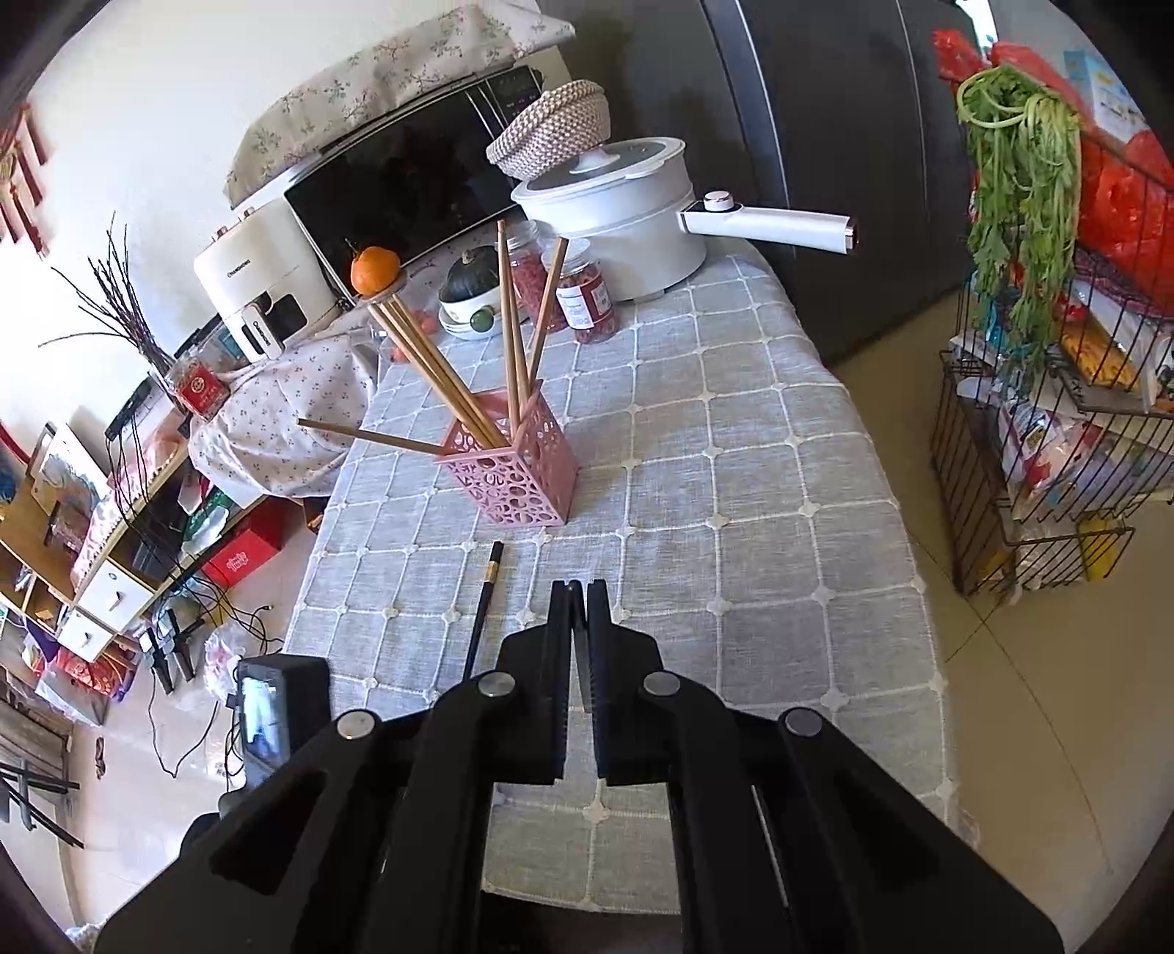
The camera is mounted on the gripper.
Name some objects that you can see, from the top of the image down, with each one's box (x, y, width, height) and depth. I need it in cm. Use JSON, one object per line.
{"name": "black microwave oven", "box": [285, 67, 256, 233], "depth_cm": 58.2}
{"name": "woven basket", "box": [486, 80, 125, 101], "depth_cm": 40.9}
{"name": "white electric pot", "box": [511, 137, 343, 164], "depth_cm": 45.4}
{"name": "white air fryer", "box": [194, 198, 146, 165], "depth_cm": 62.3}
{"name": "glass jar", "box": [507, 220, 60, 112], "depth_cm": 52.0}
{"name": "wooden chopstick", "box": [527, 236, 42, 154], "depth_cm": 32.1}
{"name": "glass jar", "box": [543, 238, 76, 105], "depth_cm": 48.0}
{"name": "dark green pumpkin", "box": [439, 246, 60, 57], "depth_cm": 58.9}
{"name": "wooden chopstick", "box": [369, 302, 126, 146], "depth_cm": 34.0}
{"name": "pink pen holder", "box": [437, 382, 142, 144], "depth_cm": 34.5}

